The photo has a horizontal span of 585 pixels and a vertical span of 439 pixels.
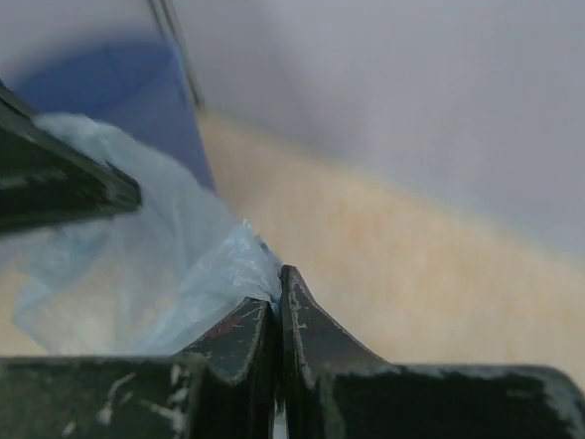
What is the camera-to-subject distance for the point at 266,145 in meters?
0.78

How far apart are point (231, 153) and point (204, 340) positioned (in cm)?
71.9

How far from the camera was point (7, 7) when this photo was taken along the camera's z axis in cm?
59.8

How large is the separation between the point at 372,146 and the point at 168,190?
21.54 inches

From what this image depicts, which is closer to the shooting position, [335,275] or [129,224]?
[129,224]

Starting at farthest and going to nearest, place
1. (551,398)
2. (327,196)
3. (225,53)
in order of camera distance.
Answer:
(225,53) → (327,196) → (551,398)

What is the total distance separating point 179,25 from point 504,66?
0.59 metres

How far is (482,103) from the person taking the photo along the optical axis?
549mm

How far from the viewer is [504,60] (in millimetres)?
495

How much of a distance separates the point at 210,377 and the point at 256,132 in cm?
80.0

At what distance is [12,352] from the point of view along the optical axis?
58.2 cm

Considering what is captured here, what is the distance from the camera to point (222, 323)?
9.4cm

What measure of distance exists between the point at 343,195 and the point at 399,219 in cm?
9.8

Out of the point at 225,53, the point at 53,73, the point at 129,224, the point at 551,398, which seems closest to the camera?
the point at 551,398

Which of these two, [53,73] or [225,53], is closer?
[53,73]

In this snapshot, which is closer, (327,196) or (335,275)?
(335,275)

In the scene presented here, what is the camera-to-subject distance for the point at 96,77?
61.0 cm

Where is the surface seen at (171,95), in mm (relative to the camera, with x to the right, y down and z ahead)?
(-138, -141, 488)

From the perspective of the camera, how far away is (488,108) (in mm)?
548

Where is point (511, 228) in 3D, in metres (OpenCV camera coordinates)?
(0.309, 0.013, 0.605)

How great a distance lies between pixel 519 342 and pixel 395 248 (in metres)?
0.19

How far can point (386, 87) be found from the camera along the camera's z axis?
2.040ft

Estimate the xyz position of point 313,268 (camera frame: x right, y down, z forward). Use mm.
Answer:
(29, 69, 605)
